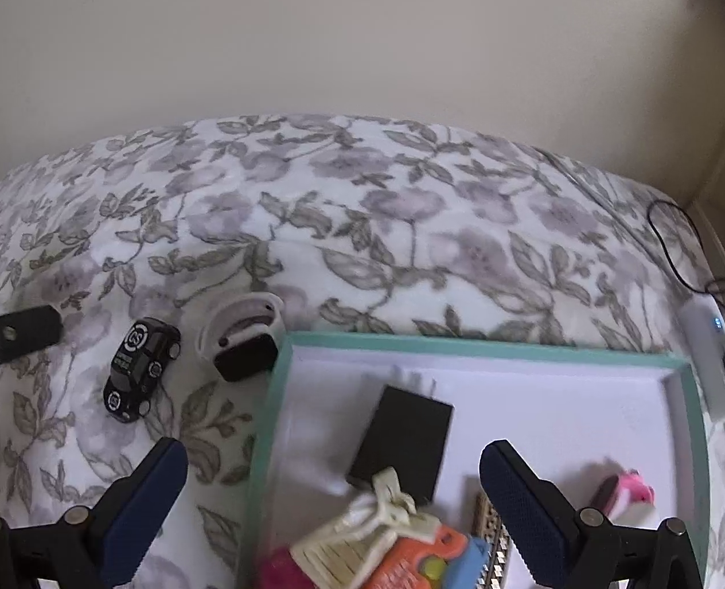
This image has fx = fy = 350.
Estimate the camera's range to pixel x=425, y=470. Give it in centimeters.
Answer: 14.4 cm
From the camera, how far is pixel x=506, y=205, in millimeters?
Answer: 293 mm
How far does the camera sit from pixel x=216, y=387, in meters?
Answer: 0.197 m
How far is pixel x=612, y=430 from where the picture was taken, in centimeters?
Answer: 17.6 cm
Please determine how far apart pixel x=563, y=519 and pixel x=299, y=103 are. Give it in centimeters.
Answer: 46.6 cm
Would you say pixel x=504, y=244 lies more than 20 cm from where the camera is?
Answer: Yes
